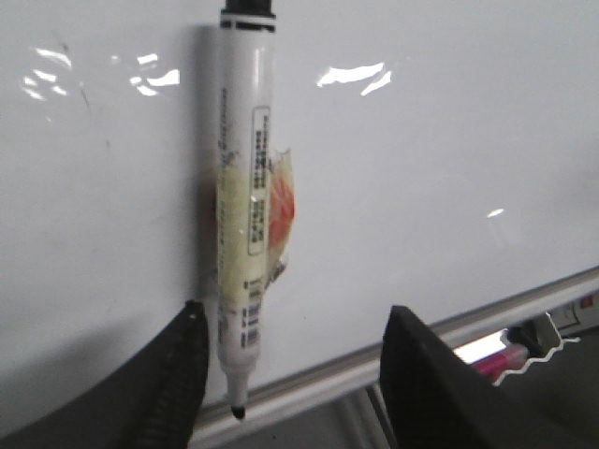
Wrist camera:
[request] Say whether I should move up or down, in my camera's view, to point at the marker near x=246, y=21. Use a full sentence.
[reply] From the wrist cam's viewpoint, getting the tool on the marker near x=246, y=21 means going up.
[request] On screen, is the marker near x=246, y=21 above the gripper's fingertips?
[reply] Yes.
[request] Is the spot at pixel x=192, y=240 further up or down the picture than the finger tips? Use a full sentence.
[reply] In the picture, the spot at pixel x=192, y=240 appears further up.
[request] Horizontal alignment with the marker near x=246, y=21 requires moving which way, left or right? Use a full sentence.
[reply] Horizontally, the marker near x=246, y=21 is offset from the gripper to the left.
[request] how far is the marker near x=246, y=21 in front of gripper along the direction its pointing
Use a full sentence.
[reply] To be level with the marker near x=246, y=21, the gripper must still advance 1.3 in.
